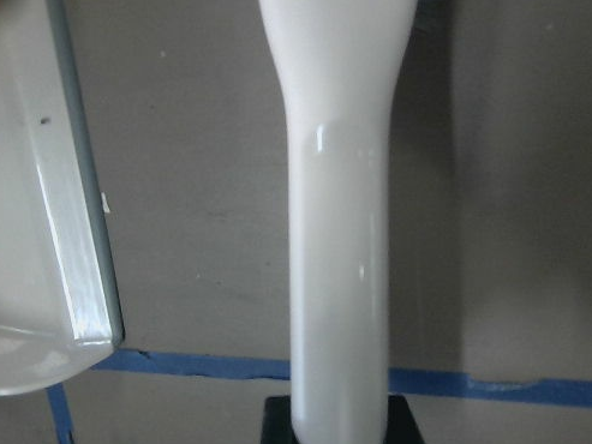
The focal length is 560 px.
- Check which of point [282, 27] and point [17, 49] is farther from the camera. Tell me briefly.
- Of point [282, 27] and point [17, 49], the one sitting further away is point [17, 49].
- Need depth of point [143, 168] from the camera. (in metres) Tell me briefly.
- Point [143, 168] has a depth from the camera of 0.200 meters.
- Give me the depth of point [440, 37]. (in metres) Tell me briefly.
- Point [440, 37] appears at a camera distance of 0.161 meters.
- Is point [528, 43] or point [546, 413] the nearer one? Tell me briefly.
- Of point [546, 413] and point [528, 43], the one nearer the lens is point [528, 43].
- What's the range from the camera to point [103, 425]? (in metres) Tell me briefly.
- Looking through the camera, point [103, 425] is about 0.242 meters away.
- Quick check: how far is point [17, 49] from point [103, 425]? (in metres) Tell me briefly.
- Between point [17, 49] and point [103, 425], the distance is 0.158 meters.
